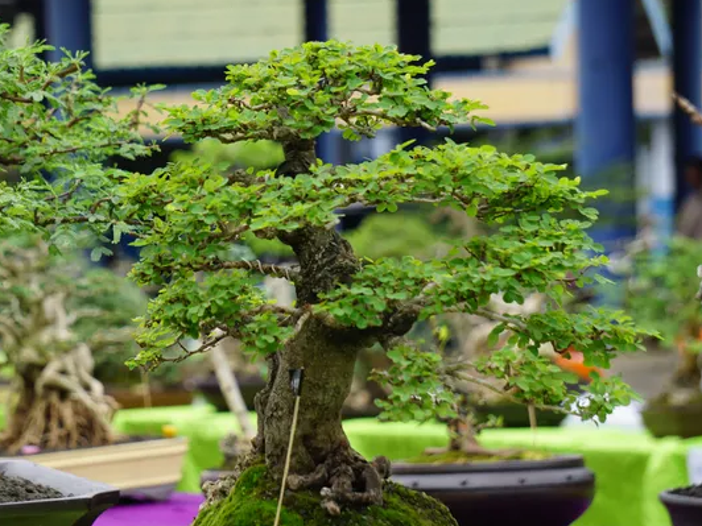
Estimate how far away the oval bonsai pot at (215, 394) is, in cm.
659.8
